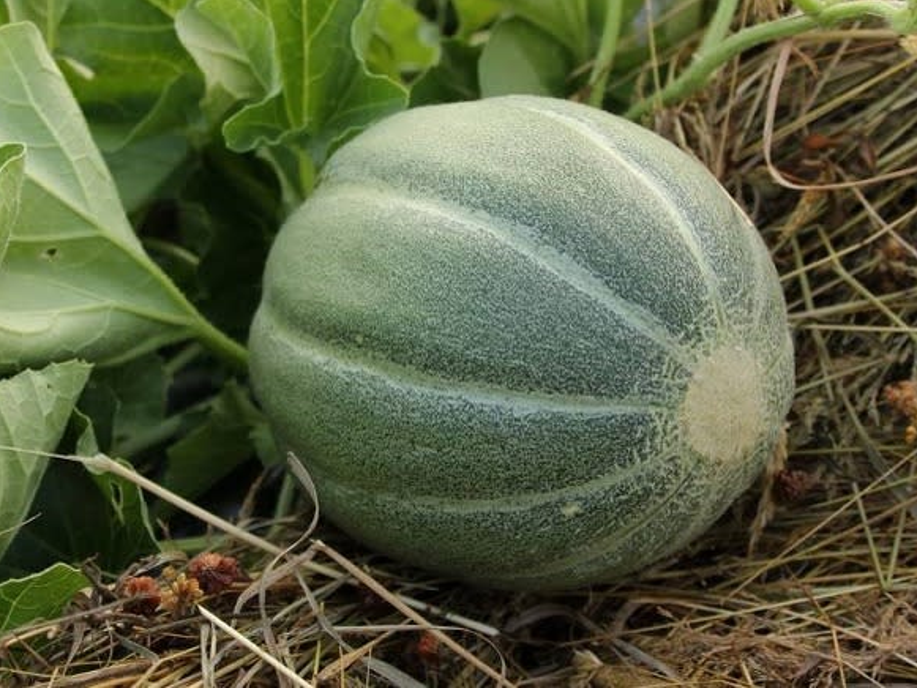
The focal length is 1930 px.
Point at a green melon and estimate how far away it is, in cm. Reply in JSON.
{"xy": [520, 343], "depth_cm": 57.7}
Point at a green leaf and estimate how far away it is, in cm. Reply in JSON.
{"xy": [70, 232], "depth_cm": 66.0}
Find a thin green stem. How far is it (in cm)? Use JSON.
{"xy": [718, 60], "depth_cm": 67.5}
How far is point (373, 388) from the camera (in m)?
0.59
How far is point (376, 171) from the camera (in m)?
0.62
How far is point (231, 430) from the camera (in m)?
0.70
